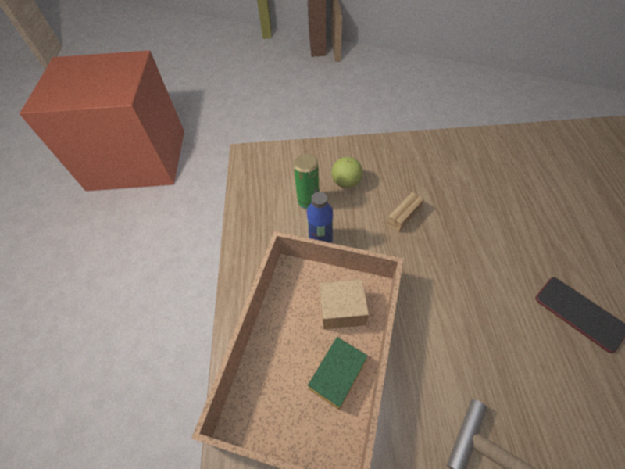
Q: Estimate depth: the phone seen at <582, 314>. Answer in mm. Use a full sentence.
A: The phone seen at <582, 314> has a depth from the camera of 684 millimeters.
Q: Out of point <307, 122> and point <330, 439>, which is closer in? Use a full sentence.
A: Weighing point <307, 122> against point <330, 439> for camera distance, the nearer is point <330, 439>.
Q: Range to the sponge seen at <337, 373> in mm? Use a full sentence.
A: From where the picture was taken, the sponge seen at <337, 373> is about 615 millimeters away.
Q: I want to know how far the can seen at <306, 178> is from the camera. Answer in mm. Use a full sentence.
A: In camera coordinates, the can seen at <306, 178> has a depth of 762 millimeters.
Q: Is the gap between the camera and the block seen at <405, 212> smaller than 360 millimeters?
A: no
Q: How far away does point <351, 338> sit from the point where this was shot in mm? Use a full sentence.
A: The distance between the lens and point <351, 338> is 681 millimeters.
